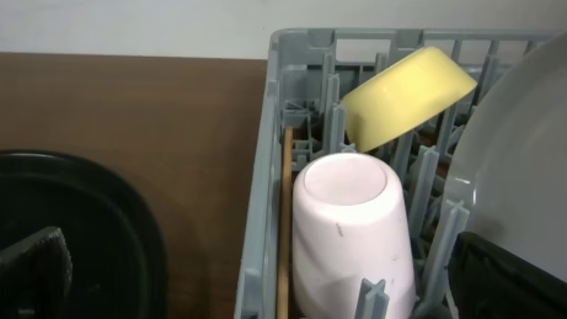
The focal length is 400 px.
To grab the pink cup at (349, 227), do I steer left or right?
right
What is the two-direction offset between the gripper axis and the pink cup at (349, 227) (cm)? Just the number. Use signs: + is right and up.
(4.6, -6.8)
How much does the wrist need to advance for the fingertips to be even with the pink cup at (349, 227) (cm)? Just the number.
8.4
